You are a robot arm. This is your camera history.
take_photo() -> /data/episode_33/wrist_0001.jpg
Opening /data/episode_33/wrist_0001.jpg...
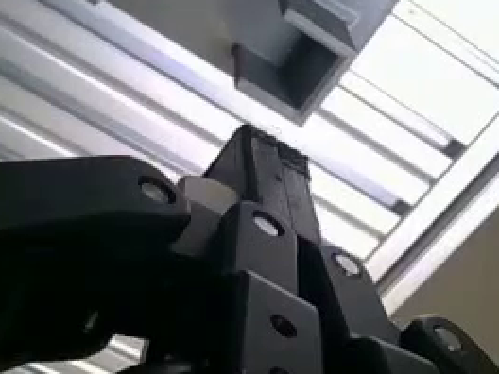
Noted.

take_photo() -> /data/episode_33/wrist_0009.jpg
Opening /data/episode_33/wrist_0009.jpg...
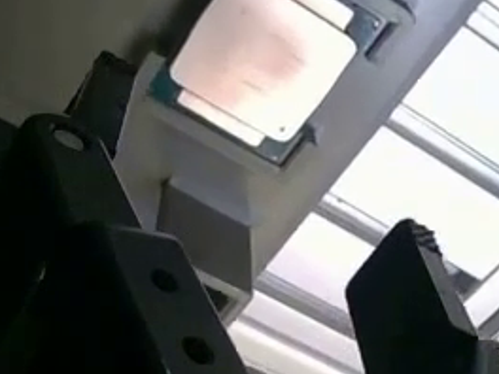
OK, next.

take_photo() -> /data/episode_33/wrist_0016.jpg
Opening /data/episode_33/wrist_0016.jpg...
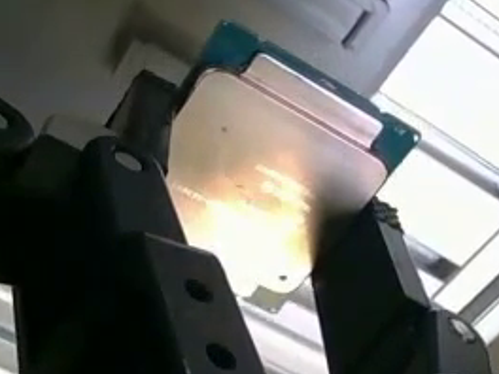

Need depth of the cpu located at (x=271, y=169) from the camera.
14.1 centimetres.
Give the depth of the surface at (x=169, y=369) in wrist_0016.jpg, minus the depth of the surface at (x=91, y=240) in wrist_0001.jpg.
-2.5 centimetres.
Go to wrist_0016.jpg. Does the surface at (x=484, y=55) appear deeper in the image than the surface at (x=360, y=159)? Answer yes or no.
Yes.
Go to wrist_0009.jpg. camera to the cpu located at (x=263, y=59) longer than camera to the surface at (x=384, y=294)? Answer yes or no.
Yes.
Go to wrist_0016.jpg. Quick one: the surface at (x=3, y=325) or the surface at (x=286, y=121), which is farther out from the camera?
The surface at (x=3, y=325).
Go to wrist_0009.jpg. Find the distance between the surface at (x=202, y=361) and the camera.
7.7 centimetres.
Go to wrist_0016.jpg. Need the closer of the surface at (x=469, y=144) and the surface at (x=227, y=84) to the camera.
The surface at (x=227, y=84).
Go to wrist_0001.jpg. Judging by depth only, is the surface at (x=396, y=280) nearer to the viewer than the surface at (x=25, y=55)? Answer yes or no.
No.
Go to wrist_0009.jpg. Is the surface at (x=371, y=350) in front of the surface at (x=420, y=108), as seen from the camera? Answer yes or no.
Yes.
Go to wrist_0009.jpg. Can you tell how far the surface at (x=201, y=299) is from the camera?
8.4 centimetres.
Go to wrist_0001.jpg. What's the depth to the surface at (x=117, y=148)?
35.5 centimetres.
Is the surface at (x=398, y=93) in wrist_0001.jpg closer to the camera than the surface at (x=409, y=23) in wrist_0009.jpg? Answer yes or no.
No.
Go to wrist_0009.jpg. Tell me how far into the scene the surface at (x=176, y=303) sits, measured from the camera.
8.1 centimetres.
